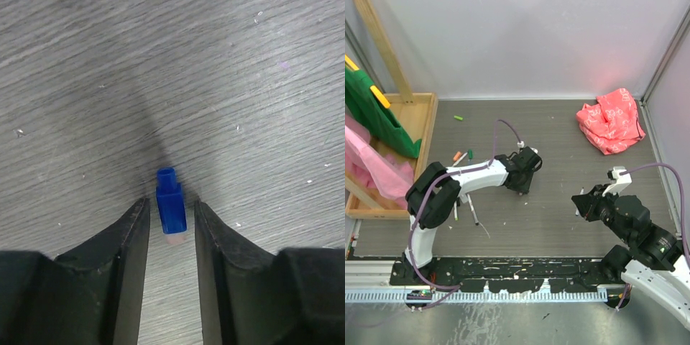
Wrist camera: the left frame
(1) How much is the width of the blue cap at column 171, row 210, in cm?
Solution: ~1.3cm
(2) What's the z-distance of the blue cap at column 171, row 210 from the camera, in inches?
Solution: ~5.5in
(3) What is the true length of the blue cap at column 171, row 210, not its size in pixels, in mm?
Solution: ~34mm
